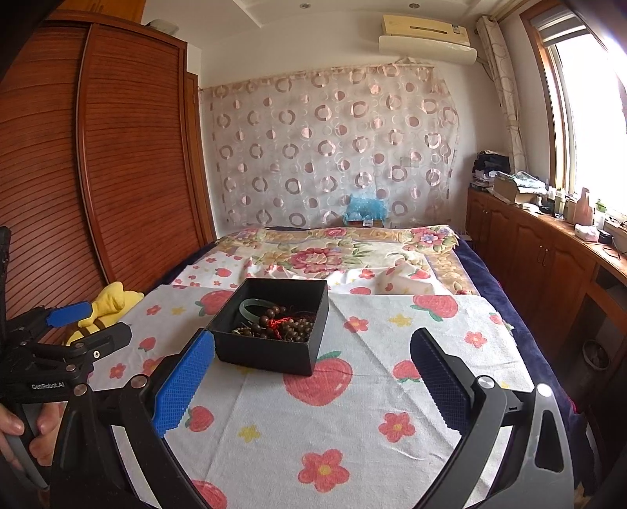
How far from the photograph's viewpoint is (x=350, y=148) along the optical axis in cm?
189.0

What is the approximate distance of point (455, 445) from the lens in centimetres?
14.8

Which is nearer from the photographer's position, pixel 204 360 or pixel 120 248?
pixel 204 360

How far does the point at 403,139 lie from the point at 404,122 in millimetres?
161

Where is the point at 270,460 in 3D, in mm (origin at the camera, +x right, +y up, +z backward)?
(-38, -181, -165)

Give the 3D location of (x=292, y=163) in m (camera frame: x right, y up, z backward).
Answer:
(-0.176, 0.891, -2.010)

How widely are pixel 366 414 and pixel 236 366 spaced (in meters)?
0.169

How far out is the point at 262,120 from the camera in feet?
6.125

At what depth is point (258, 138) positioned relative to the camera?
1.947m

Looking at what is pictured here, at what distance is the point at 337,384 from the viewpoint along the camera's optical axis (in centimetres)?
24.5

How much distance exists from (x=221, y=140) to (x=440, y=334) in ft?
7.809

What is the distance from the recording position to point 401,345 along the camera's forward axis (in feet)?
0.937

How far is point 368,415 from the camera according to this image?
0.203 metres

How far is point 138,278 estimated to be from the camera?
2.931ft

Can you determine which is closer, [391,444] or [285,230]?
[391,444]

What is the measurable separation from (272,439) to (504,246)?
1791 millimetres

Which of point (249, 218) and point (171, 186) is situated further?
point (249, 218)
